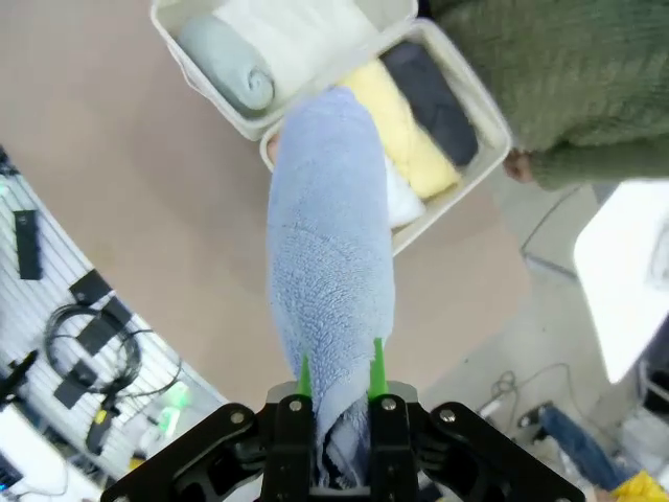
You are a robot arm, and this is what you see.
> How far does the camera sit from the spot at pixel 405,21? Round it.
Estimated at 16 inches.
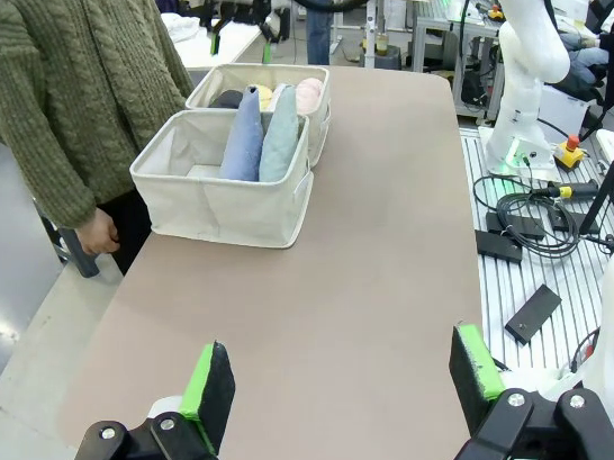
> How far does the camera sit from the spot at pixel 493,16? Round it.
Estimated at 86 inches.
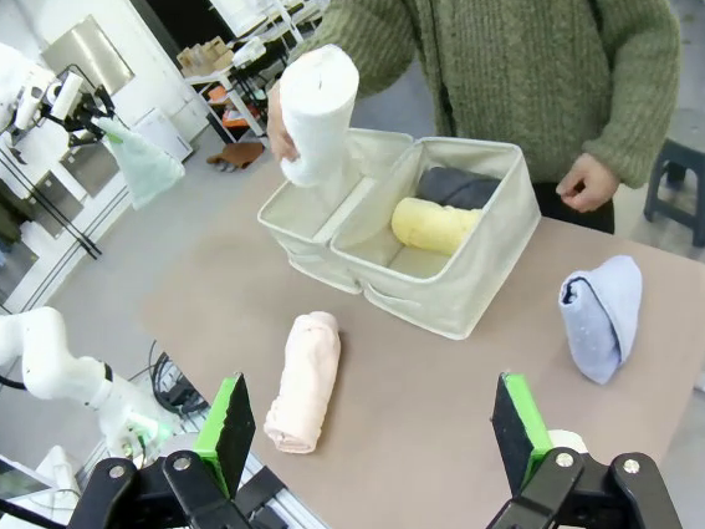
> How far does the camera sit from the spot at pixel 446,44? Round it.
Estimated at 26 inches.
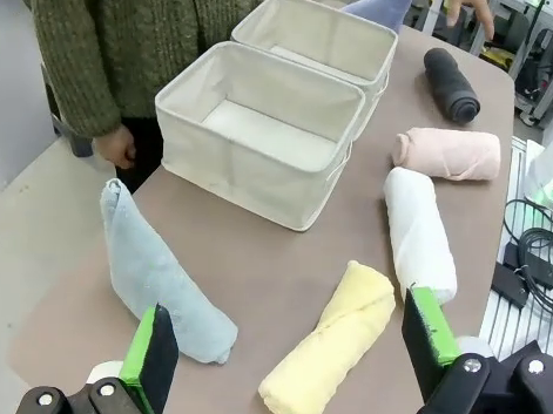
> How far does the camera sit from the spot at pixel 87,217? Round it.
Estimated at 64 inches.
